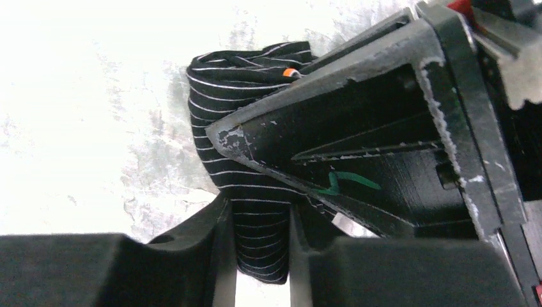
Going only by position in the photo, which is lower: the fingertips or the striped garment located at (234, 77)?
The fingertips.

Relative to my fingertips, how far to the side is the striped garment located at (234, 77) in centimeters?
1.0 cm to the left.

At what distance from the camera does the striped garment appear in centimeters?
10.2 cm.

